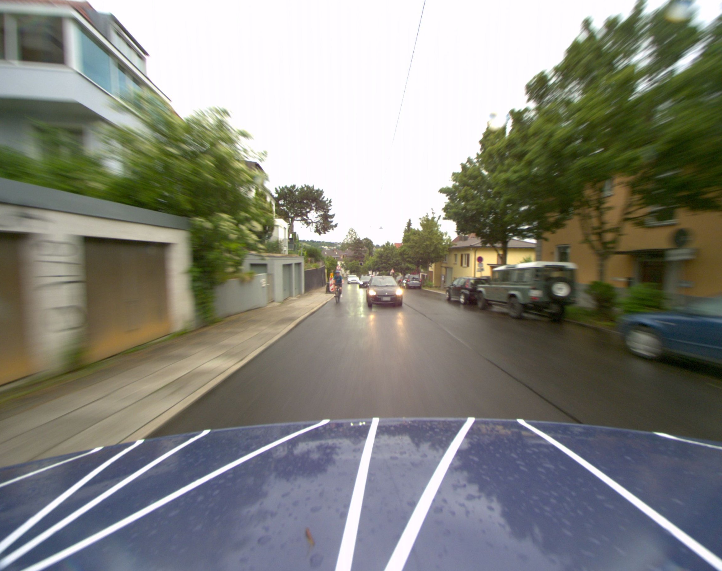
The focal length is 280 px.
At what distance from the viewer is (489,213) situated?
1373 centimetres

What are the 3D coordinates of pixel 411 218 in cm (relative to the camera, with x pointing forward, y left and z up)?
(6277, -1166, 1507)

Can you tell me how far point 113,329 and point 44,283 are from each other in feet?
5.01

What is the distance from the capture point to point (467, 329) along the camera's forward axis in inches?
317

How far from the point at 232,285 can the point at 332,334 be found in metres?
4.34

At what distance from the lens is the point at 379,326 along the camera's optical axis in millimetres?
8759

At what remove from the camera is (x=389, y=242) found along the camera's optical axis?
2388 inches

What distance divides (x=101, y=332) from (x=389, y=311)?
912 centimetres

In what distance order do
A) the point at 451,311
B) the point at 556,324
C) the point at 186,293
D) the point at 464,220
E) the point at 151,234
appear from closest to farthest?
the point at 151,234 → the point at 186,293 → the point at 556,324 → the point at 451,311 → the point at 464,220

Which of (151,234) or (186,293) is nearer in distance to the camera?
(151,234)

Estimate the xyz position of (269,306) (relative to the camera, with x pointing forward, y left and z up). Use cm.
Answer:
(1413, 439, -101)

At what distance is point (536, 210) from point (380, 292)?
26.8 feet

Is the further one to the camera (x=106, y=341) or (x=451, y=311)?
(x=451, y=311)

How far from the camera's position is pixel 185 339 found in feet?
24.3

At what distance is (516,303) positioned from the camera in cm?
941

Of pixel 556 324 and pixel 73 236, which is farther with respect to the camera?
pixel 556 324

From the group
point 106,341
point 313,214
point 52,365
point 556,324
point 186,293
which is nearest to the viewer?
point 52,365

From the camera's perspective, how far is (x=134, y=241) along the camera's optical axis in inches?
229

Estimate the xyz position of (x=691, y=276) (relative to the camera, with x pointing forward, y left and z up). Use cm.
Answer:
(927, -1170, 32)

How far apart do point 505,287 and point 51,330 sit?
11.8 m

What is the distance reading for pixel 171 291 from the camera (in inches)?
275

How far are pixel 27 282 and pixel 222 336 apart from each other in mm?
3835

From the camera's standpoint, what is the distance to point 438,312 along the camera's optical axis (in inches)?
463
